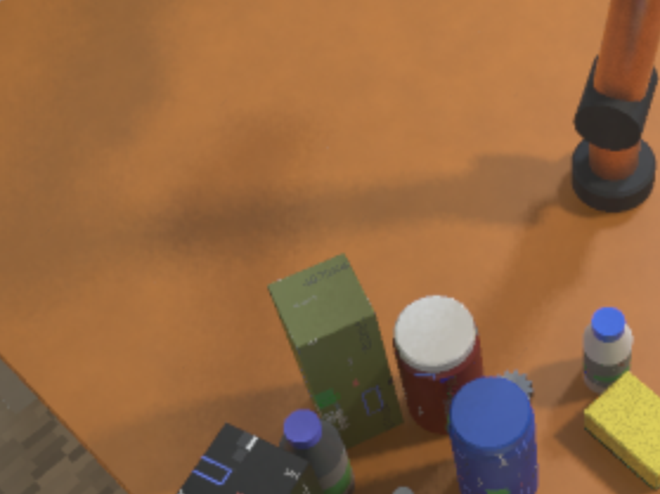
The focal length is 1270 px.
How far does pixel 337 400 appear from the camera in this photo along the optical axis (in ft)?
3.665

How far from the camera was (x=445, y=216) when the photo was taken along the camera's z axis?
4.344 feet

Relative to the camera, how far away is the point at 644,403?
1130 millimetres

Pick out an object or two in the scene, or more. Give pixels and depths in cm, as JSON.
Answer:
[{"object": "bottle", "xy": [606, 348], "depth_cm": 111.8}, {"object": "jar", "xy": [436, 358], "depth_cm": 107.7}, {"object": "sponge", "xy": [642, 431], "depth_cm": 111.5}]

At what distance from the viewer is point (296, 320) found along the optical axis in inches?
40.97

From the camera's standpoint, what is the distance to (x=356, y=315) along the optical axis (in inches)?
40.71
